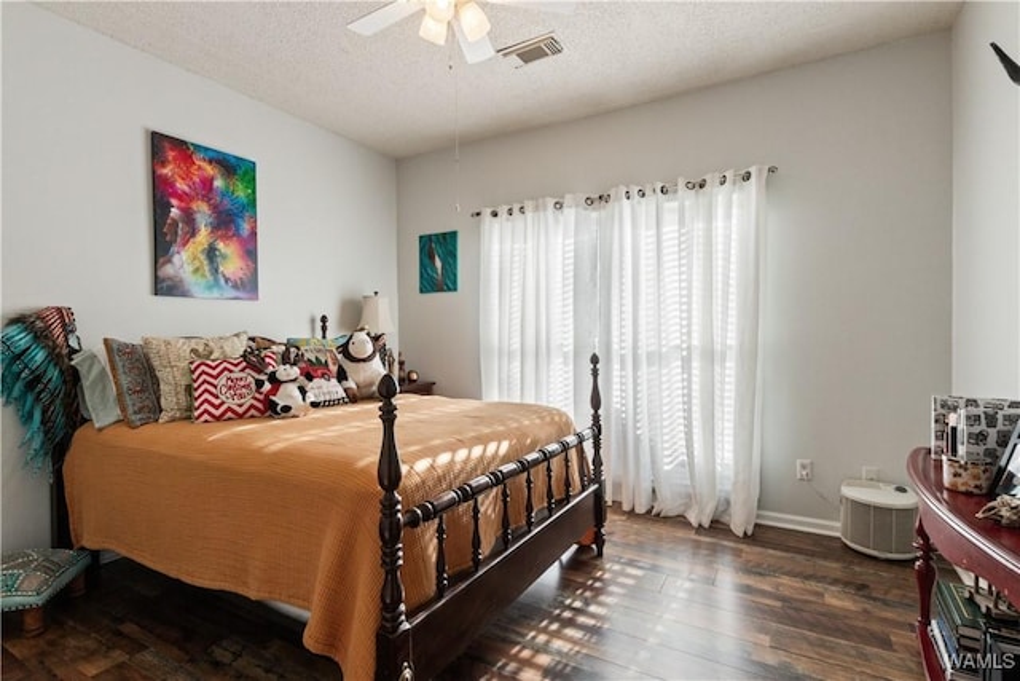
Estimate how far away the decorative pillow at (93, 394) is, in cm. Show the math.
Edges: (84, 349), (104, 427)
True span ≈ 37.4 cm
Span in pixels = √((104 − 84)² + (427 − 349)²) = 81 px
Focal length ≈ 500 px
Depth = focal length × true span ÷ span in pixels = 500 × 37.4 ÷ 81 = 230.9 cm
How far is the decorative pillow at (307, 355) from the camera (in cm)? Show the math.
Edges: (283, 357), (336, 358)
True span ≈ 32.0 cm
Span in pixels = √((336 − 283)² + (358 − 357)²) = 53 px
Depth = focal length × true span ÷ span in pixels = 500 × 32.0 ÷ 53 = 301.9 cm
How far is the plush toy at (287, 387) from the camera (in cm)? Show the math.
Edges: (287, 364), (287, 417)
True span ≈ 26.3 cm
Span in pixels = 417 − 364 = 53 px
Depth = focal length × true span ÷ span in pixels = 500 × 26.3 ÷ 53 = 248.1 cm
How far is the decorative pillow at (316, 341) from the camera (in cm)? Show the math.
Edges: (285, 342), (347, 337)
True span ≈ 38.9 cm
Span in pixels = √((347 − 285)² + (342 − 337)²) = 62 px
Depth = focal length × true span ÷ span in pixels = 500 × 38.9 ÷ 62 = 313.7 cm
